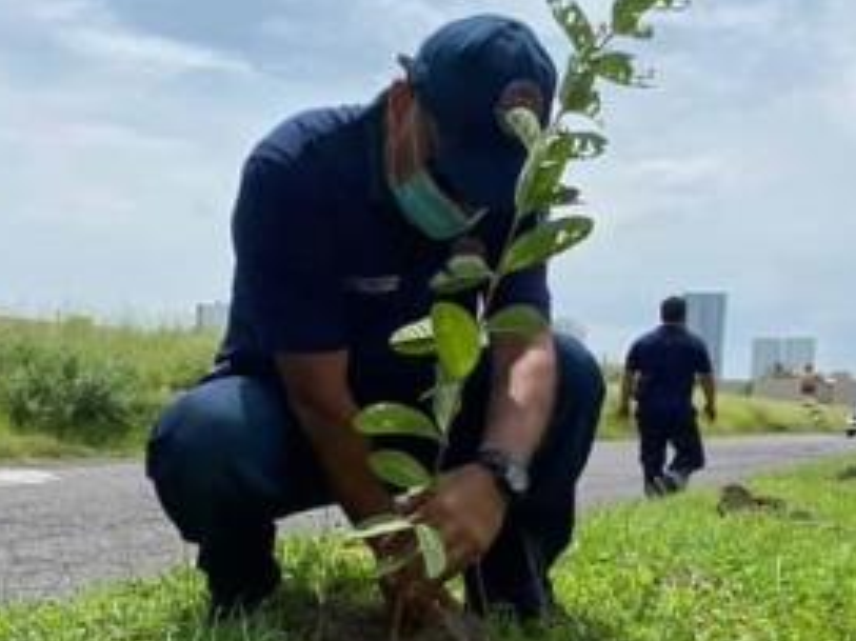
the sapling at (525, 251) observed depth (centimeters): 140.8
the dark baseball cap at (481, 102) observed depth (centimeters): 153.4
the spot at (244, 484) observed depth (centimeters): 173.4
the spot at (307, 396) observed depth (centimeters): 173.8
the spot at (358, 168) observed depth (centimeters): 173.5
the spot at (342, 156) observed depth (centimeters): 173.8
